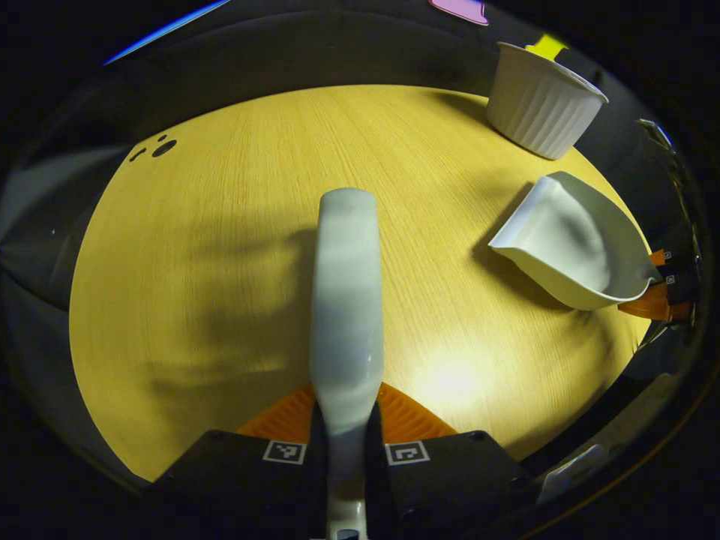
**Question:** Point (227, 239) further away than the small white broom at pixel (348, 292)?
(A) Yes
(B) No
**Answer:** A

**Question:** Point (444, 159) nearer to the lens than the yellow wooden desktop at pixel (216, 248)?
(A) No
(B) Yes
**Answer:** A

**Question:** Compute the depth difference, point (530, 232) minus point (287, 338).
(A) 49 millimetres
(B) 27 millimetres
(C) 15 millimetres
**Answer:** A

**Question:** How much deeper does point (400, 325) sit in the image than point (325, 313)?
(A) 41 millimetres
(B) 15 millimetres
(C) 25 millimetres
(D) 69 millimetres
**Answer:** D

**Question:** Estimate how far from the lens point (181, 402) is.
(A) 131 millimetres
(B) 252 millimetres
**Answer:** A

